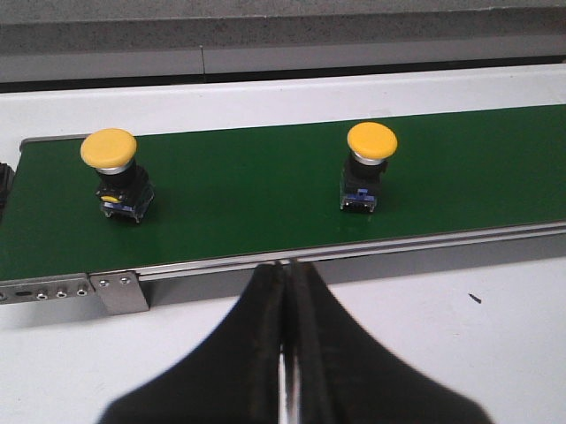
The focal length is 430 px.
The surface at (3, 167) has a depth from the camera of 42.1 centimeters.
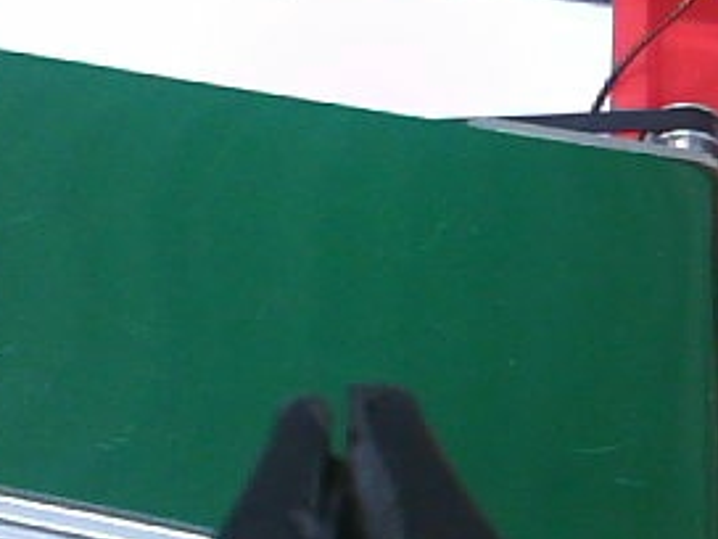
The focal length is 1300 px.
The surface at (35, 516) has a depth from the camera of 30.9 centimeters.
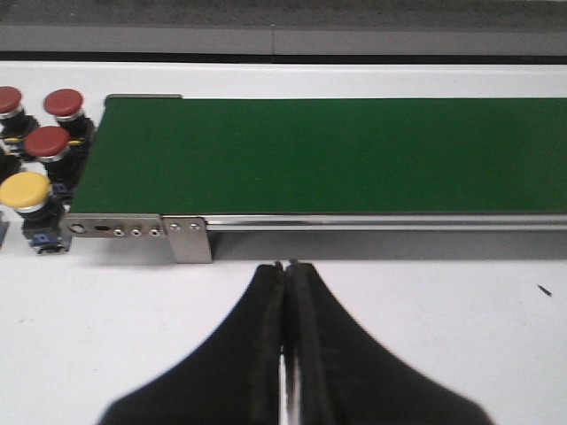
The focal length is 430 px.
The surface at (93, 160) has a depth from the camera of 38.5 centimeters.
